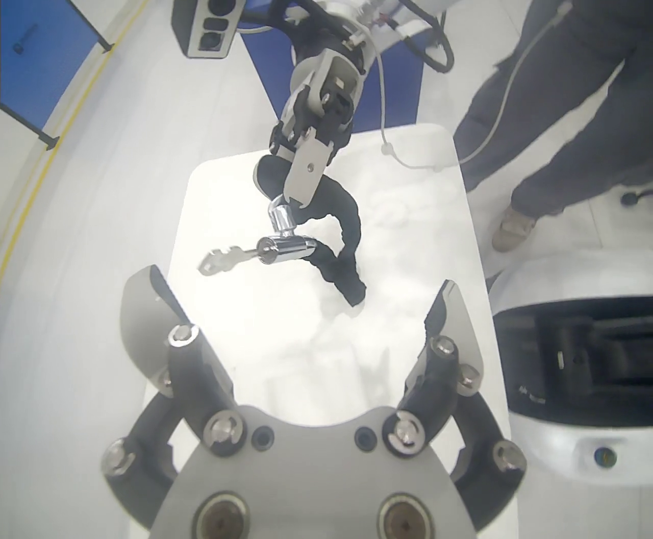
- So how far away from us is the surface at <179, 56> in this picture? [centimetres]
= 205.5
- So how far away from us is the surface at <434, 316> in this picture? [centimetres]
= 10.6
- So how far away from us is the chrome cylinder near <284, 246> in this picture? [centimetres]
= 17.0
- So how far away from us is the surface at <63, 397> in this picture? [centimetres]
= 133.7
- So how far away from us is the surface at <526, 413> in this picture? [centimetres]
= 58.4
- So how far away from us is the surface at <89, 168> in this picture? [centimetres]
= 189.9
